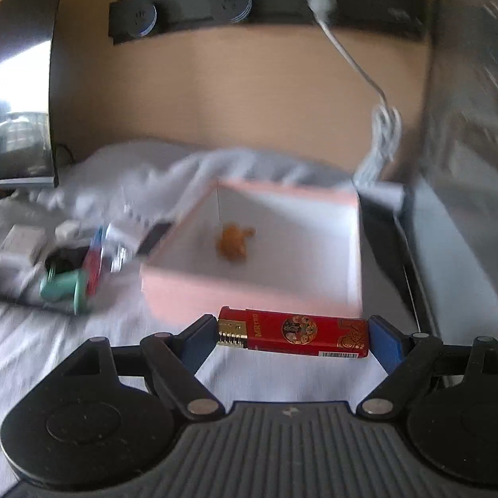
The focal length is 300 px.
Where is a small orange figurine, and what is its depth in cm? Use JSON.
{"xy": [233, 242], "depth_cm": 35.1}
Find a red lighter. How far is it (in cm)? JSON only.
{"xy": [292, 332], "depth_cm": 12.3}
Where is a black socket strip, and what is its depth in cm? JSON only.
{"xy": [270, 10], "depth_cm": 29.7}
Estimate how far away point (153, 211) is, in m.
0.422
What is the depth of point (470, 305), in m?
0.187
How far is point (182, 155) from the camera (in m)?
0.421
